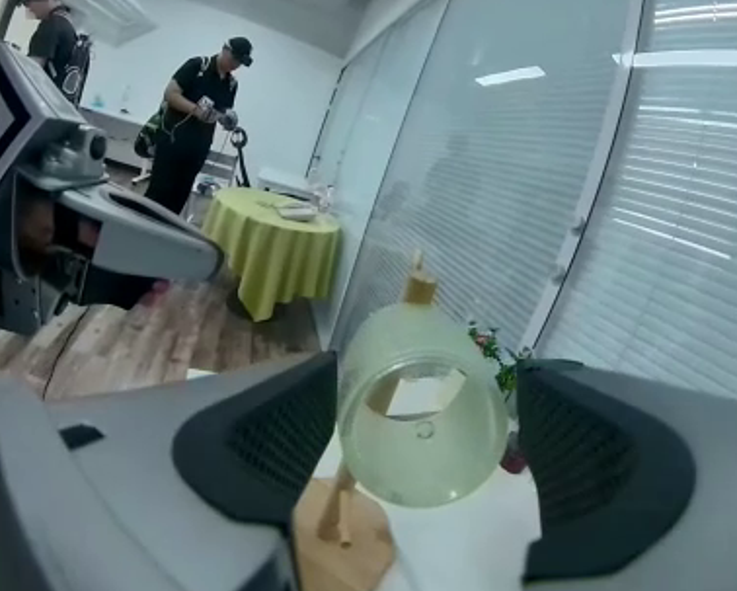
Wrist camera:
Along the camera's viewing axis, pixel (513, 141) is 62.1 centimeters out.
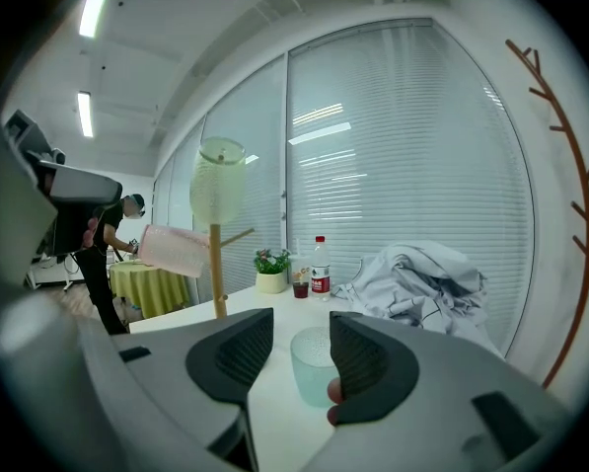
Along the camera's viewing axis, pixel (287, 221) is 68.3 centimeters out.
